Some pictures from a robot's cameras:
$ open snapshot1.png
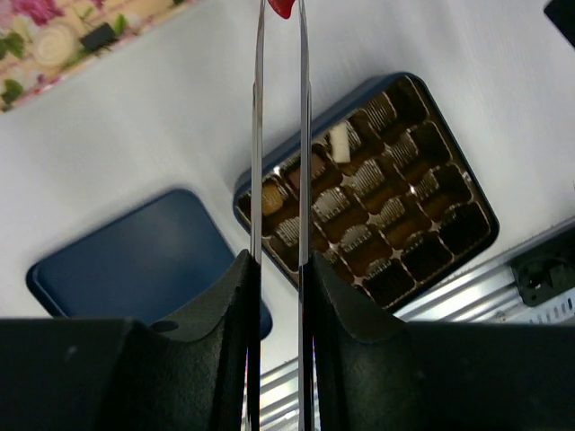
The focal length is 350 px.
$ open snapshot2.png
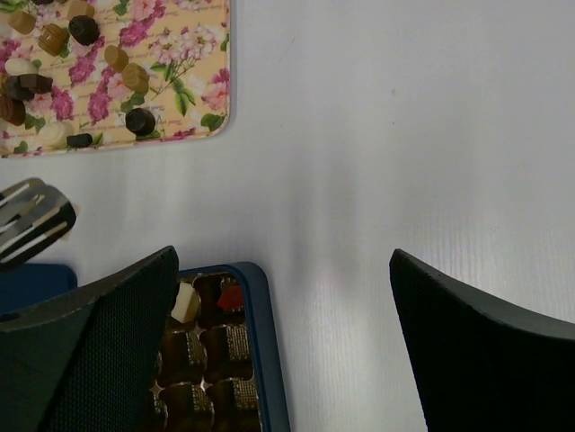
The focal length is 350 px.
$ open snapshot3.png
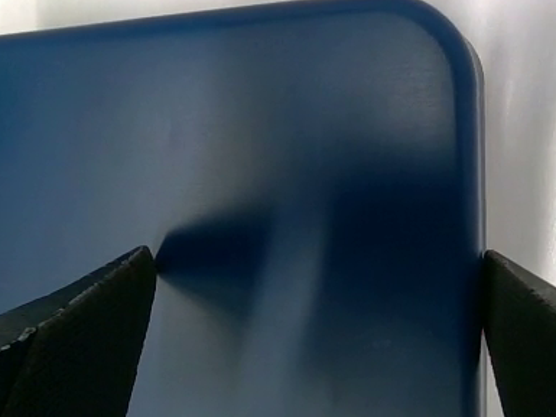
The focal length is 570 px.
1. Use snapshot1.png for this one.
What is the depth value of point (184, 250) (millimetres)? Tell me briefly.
Relative to the camera, point (184, 250) sits at a depth of 347mm.
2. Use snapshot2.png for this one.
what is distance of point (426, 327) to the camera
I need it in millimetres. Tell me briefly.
The camera sees point (426, 327) at a depth of 111mm.
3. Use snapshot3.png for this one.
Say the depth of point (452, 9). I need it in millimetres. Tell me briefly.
The camera sees point (452, 9) at a depth of 175mm.
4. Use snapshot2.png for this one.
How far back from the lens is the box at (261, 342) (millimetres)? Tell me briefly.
The distance from the camera to the box at (261, 342) is 279mm.
